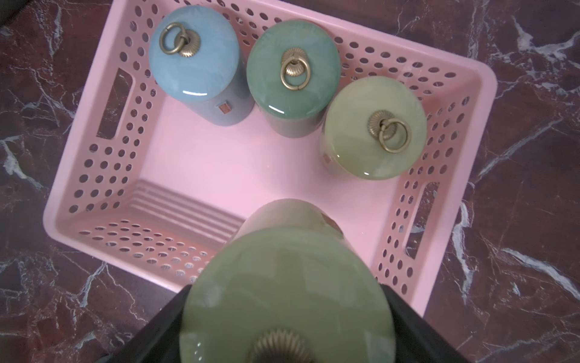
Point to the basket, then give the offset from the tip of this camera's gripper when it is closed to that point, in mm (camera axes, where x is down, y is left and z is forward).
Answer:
(103,176), offset (-53, 196, 124)

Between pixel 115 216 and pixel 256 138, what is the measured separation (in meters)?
0.191

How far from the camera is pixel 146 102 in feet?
0.795

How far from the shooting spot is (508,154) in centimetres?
24.1

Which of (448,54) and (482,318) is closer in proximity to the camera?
(448,54)

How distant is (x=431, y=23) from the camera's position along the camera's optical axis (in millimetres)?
250

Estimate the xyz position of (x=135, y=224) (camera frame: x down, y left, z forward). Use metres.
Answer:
(0.051, 0.183, 0.249)

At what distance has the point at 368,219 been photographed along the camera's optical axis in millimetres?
247

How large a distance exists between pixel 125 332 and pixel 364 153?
35.7 centimetres

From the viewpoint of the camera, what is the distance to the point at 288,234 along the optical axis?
0.072 meters

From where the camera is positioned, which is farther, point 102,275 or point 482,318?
point 102,275

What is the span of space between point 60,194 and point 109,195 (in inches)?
1.84

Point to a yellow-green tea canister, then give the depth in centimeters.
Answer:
[282, 282], 6.8 centimeters

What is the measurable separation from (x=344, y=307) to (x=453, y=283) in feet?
0.866

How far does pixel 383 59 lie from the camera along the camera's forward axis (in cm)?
19.0

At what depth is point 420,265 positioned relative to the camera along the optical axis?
0.169 m

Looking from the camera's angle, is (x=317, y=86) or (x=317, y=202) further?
(x=317, y=202)

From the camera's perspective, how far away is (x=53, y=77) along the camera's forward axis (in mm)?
282

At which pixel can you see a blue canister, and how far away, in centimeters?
(193, 60), 16.9 centimeters

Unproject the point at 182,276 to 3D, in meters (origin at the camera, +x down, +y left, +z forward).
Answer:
(0.085, 0.094, 0.189)
